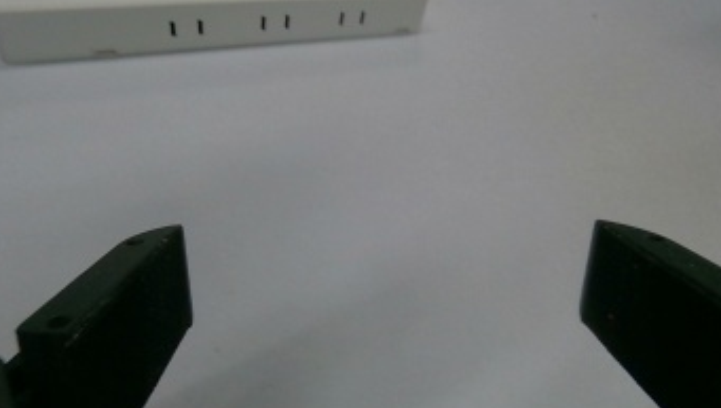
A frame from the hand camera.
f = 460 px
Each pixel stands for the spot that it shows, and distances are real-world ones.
Measure how far pixel <569, 159> and pixel <79, 381> are from each other.
Answer: about 23.1 cm
What's nearer the camera in this picture, pixel <371, 254> or pixel <631, 328>?
Answer: pixel <631, 328>
How far is pixel <28, 309> to pixel <242, 381>?
Answer: about 6.7 cm
Along the viewing direction, how far away is pixel <79, 381>?
Answer: about 6.0 cm
Where along the depth axis is pixel <546, 258>, counting from the camera?
Answer: about 18.9 cm
Depth of pixel <569, 159> from the viewer?
Answer: about 23.5 cm
